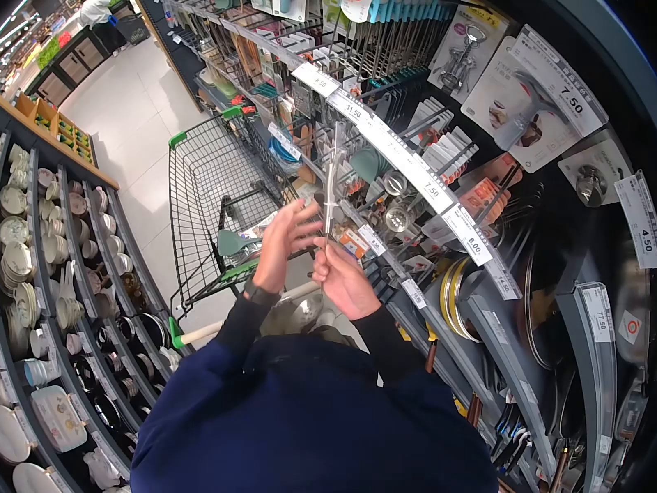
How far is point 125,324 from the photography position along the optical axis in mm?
1018

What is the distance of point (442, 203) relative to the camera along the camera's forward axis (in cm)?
36.5

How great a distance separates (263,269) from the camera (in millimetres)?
371

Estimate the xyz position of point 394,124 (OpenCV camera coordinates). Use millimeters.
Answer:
(164, -298, 553)

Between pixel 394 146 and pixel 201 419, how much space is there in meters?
0.464

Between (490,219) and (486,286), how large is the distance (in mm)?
151

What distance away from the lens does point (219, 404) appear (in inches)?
9.73

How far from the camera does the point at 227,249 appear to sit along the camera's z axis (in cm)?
108.5

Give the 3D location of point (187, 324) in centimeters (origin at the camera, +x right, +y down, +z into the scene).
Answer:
(-101.9, 56.2, 157.5)

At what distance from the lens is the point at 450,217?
0.367m

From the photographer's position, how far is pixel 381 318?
38.8cm

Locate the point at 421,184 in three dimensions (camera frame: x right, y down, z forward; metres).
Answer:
(0.147, -0.098, 0.374)

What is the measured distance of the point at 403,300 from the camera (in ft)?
3.413

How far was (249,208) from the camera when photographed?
1.199 m

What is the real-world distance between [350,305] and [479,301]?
291 millimetres

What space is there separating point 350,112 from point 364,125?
42 mm

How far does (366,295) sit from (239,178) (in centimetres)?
106.6

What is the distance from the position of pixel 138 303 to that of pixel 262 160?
1.310m
